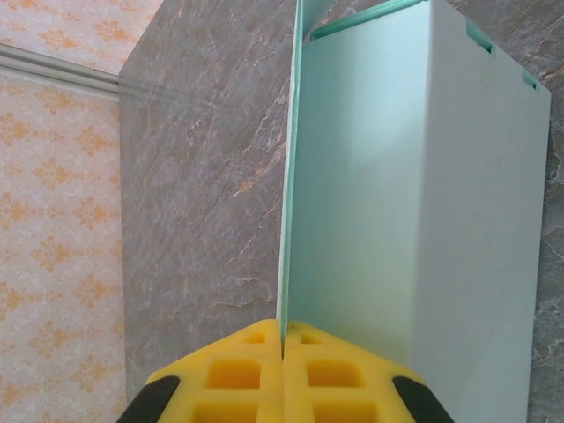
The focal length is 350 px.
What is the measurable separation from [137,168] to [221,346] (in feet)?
1.717

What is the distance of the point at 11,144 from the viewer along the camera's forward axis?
578 millimetres

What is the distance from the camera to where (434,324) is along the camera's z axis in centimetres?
9.0

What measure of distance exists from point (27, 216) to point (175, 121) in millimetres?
349

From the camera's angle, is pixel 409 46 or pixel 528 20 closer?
pixel 409 46

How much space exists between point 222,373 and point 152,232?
0.448 metres

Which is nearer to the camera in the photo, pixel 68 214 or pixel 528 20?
pixel 528 20

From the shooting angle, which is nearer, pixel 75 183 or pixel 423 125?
pixel 423 125

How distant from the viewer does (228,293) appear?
331 millimetres

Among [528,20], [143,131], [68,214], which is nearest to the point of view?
[528,20]

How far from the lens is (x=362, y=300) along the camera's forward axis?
92 millimetres

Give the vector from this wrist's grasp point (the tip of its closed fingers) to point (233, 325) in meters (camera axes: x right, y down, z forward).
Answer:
(-0.050, 0.075, 0.230)

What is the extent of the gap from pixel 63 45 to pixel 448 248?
711 millimetres

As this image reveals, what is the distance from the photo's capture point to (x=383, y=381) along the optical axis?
62 mm

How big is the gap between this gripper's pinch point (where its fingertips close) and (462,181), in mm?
65

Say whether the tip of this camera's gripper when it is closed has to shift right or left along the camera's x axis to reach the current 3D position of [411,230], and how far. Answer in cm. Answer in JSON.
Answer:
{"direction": "right", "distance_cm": 3.1}

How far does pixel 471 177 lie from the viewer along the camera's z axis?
3.92 inches

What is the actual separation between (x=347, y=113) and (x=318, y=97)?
0.037 feet

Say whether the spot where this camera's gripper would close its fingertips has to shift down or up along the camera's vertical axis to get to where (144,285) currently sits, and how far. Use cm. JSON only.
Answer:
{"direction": "down", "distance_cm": 7.6}

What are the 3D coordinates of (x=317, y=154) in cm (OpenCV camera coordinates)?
(0.9, -1.6, 10.1)

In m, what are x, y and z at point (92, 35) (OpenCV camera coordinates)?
(-0.320, -0.287, 0.566)

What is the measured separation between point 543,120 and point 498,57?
0.158 ft

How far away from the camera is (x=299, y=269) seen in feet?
0.341

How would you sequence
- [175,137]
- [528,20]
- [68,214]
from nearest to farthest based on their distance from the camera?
[528,20]
[175,137]
[68,214]

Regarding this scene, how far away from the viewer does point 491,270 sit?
0.363 feet

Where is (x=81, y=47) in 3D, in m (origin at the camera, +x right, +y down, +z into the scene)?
(-0.354, -0.280, 0.592)

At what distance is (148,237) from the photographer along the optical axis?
0.495 meters
